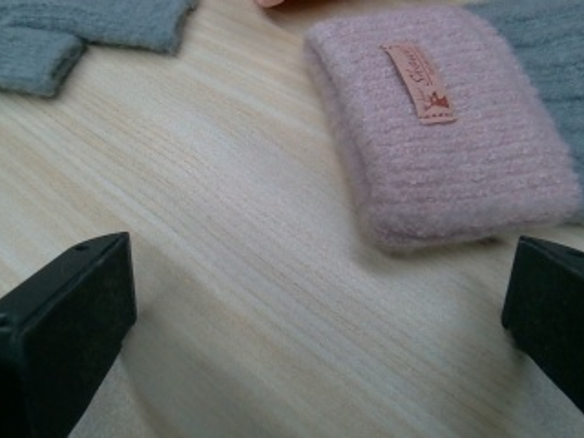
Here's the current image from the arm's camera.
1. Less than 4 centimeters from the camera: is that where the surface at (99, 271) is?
no
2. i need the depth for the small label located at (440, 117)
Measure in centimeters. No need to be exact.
Its depth is about 10 centimeters.
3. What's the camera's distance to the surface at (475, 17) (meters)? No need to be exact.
It's roughly 0.12 meters from the lens.
